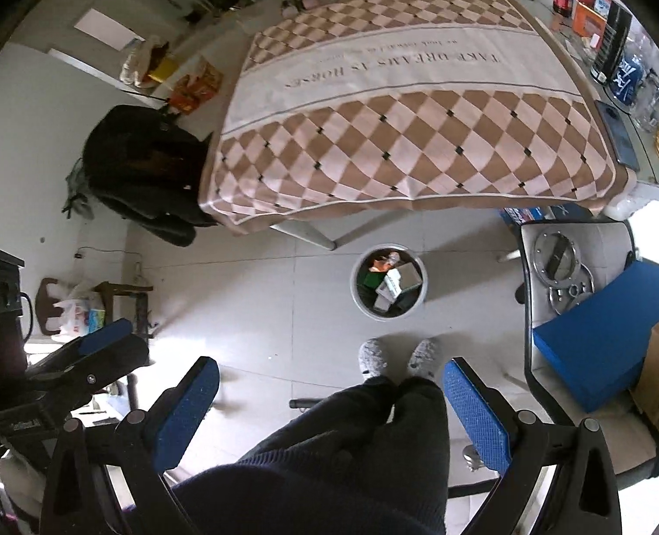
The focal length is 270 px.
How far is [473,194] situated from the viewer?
431 millimetres

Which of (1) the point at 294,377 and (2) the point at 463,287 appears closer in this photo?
(2) the point at 463,287

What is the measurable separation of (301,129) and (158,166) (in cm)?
74.9

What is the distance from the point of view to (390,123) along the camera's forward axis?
40.7 centimetres

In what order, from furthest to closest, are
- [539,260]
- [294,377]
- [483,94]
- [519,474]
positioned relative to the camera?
[294,377] → [539,260] → [483,94] → [519,474]

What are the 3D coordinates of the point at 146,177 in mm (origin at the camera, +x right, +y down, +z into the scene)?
(-690, -350, 808)

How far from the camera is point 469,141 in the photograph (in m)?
0.351

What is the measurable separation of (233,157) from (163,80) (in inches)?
137.80

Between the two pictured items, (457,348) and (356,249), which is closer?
(457,348)

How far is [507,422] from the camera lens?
0.063m

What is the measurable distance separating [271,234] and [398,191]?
978mm

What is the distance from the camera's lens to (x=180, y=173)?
988mm

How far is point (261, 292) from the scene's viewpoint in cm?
131.1

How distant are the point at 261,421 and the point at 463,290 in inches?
45.60

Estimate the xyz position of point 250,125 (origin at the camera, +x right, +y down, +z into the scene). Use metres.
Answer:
(-0.180, -0.325, 0.533)

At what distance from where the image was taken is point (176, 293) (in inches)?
61.50

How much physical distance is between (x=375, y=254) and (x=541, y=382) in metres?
0.632

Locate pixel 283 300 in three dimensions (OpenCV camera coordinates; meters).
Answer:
(-0.220, 0.155, 1.258)

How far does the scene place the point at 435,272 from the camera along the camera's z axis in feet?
3.367

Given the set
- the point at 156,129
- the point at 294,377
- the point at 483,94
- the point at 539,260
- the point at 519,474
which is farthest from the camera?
the point at 294,377

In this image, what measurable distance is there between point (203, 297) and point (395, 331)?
3.605 ft

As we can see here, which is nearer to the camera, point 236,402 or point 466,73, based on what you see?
point 466,73

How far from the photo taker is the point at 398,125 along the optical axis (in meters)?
0.401
